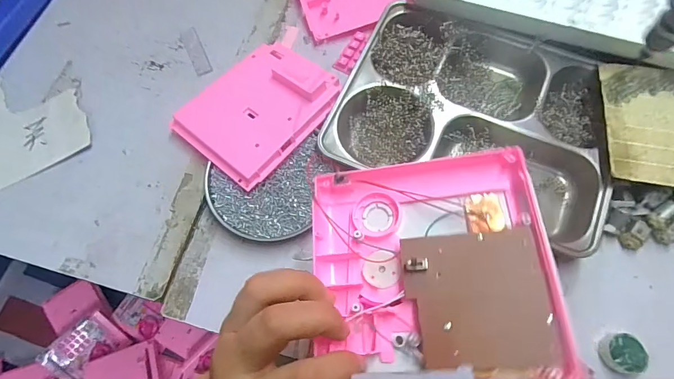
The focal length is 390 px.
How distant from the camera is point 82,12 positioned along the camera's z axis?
51.3 centimetres

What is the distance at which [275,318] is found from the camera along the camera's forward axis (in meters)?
0.195

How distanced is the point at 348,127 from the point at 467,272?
24.6 cm

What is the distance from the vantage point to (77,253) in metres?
0.393

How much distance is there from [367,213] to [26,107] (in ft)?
1.465

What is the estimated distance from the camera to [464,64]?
44.2 cm

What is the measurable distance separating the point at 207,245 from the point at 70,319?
0.813m

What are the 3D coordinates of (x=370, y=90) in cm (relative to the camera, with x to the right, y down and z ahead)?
(3.7, -10.8, 42.2)

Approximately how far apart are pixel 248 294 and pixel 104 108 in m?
0.366

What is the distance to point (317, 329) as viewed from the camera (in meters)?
0.202

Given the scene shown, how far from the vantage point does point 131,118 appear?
446 mm

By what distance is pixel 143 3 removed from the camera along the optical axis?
51.1 centimetres

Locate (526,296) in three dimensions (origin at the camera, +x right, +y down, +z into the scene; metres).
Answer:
(0.101, 0.057, 0.207)

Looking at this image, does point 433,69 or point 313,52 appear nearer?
point 433,69

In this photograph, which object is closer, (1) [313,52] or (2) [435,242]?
(2) [435,242]

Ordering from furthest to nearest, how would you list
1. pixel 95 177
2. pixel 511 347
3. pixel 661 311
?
pixel 95 177 > pixel 661 311 > pixel 511 347

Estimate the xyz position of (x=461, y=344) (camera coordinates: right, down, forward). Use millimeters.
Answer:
(65, 82, 204)

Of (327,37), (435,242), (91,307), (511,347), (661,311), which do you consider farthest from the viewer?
(91,307)

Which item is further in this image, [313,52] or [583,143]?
[313,52]

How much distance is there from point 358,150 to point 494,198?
0.628 feet

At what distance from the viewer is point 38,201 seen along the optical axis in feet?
1.360

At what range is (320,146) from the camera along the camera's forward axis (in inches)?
15.41

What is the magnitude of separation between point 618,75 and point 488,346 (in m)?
0.344
